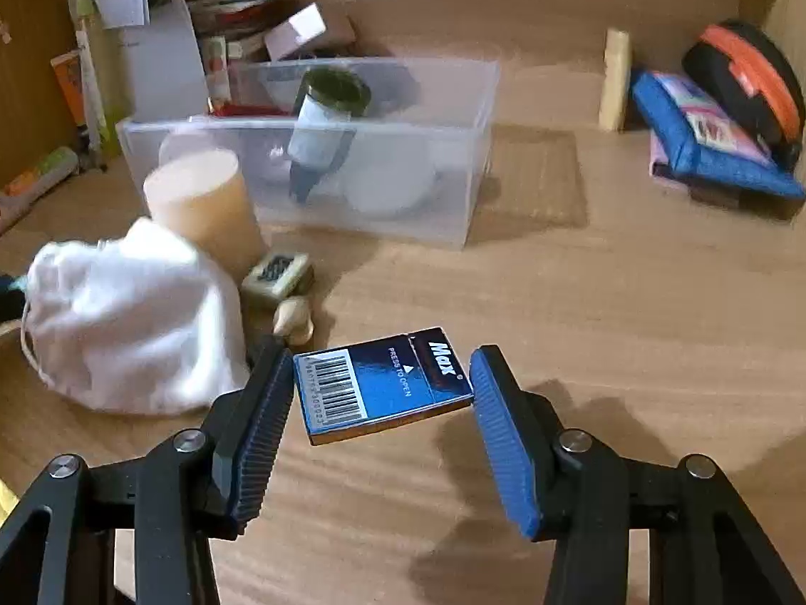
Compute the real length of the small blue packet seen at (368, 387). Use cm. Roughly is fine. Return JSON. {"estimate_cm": 4}
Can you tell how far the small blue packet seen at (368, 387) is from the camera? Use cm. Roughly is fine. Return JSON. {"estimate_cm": 11}
